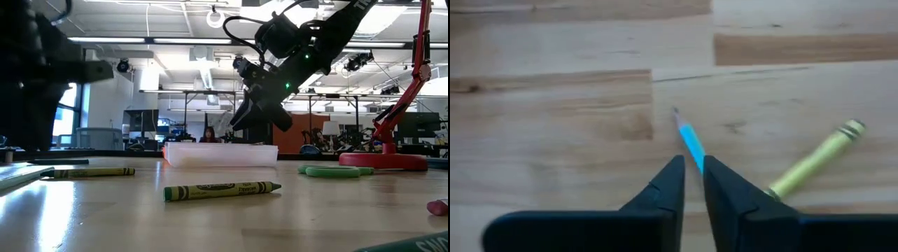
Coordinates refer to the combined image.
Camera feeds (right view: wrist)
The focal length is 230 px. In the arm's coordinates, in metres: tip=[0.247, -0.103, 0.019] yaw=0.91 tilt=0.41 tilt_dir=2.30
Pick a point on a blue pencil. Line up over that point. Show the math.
Blue pencil: at (689, 142)
Going straight down, the gripper lands at: (689, 162)
Gap right in the image ≈ 0.000 m
Gap up in the image ≈ 0.011 m
Image right, in the arm's axes = (cos(yaw), sin(yaw)) = (cos(0.91), sin(0.91)) = (0.614, 0.790)
Image up, in the arm's axes = (-sin(yaw), cos(yaw)) = (-0.790, 0.614)
Move = gap right × image right + gap up × image up = 0.000 × (0.614, 0.790) + 0.011 × (-0.790, 0.614) = (-0.009, 0.007) m
Target = tip + move = (0.247, -0.103) + (-0.009, 0.007) = (0.238, -0.096) m
Length of the move = √((-0.009)² + 0.007²) = 0.011 m
Lined up already (within 0.02 m)? 0.011 < 0.02, so yes
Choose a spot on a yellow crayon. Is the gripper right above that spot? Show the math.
Yellow crayon: at (815, 159)
Going straight down, the gripper lands at: (689, 162)
Gap right in the image ≈ 0.076 m
Gap up in the image ≈ 0.001 m
Image right, in the arm's axes = (cos(yaw), sin(yaw)) = (cos(0.91), sin(0.91)) = (0.614, 0.790)
Image up, in the arm's axes = (-sin(yaw), cos(yaw)) = (-0.790, 0.614)
Move = gap right × image right + gap up × image up = 0.076 × (0.614, 0.790) + 0.001 × (-0.790, 0.614) = (0.046, 0.061) m
Target = tip + move = (0.247, -0.103) + (0.046, 0.061) = (0.293, -0.042) m
Length of the move = √(0.046² + 0.061²) = 0.076 m
Lined up (within 0.02 m)? 0.076 ≥ 0.02, so no
